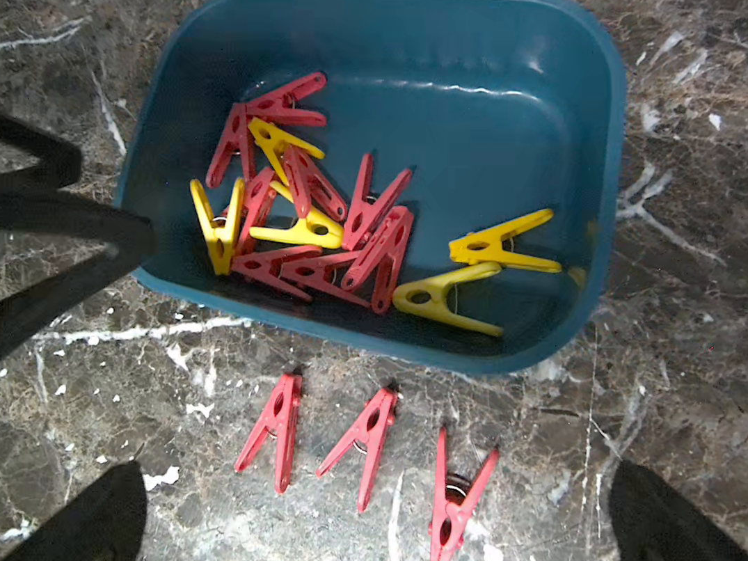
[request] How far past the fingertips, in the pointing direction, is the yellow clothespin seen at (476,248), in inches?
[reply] 6.1 inches more.
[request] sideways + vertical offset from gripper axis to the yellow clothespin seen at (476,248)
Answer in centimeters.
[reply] Aligning the claw with the yellow clothespin seen at (476,248) in the gripper's frame takes 5.3 centimeters right and 3.9 centimeters down.
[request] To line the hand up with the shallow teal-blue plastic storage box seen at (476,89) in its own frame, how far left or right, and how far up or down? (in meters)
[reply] The sideways and vertical offset from the gripper's axis to the shallow teal-blue plastic storage box seen at (476,89) is 0.059 meters right and 0.025 meters up.
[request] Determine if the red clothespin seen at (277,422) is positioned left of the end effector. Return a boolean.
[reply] true
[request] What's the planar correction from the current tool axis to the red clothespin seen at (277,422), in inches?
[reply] The sideways and vertical offset from the gripper's axis to the red clothespin seen at (277,422) is 2.1 inches left and 4.7 inches down.
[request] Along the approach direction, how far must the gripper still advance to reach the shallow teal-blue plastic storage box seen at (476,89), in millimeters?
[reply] Estimated 221 millimeters.
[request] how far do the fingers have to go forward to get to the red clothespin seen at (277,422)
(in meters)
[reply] 0.119 meters or so.
